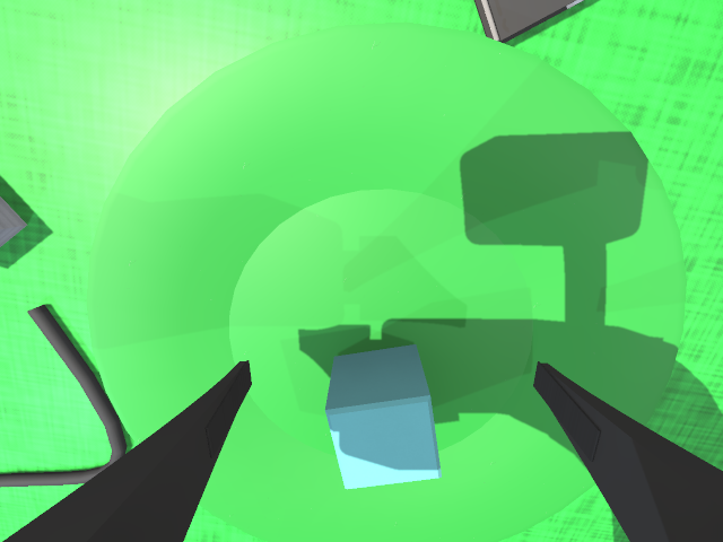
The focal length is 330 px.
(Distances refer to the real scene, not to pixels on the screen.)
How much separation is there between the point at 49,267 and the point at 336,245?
13.8 centimetres

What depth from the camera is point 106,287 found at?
13.9 centimetres

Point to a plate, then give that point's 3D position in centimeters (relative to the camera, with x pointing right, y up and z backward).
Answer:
(380, 250), at (0.8, 0.9, -14.9)

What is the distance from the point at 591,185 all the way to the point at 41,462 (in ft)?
1.049

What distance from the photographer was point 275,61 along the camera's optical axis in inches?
4.45

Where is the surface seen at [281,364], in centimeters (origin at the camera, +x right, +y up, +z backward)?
(-4.0, -4.7, -16.7)

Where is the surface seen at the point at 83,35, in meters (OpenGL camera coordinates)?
(-0.109, 0.092, -0.129)

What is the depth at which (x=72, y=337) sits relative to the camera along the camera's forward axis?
169 millimetres

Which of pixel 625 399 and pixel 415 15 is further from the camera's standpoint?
pixel 625 399

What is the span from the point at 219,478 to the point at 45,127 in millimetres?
183

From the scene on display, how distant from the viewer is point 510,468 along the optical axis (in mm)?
175

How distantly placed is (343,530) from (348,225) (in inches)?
6.67

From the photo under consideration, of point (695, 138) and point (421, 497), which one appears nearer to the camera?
point (695, 138)

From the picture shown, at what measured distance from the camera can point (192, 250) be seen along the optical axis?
143 mm

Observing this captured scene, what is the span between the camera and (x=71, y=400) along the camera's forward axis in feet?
0.591

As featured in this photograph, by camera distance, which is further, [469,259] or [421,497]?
[421,497]

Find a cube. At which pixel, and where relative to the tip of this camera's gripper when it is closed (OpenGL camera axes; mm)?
(382, 418), offset (-4, -17, 1)

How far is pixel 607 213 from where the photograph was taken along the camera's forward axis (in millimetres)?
131

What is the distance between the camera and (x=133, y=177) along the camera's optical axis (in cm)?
12.5
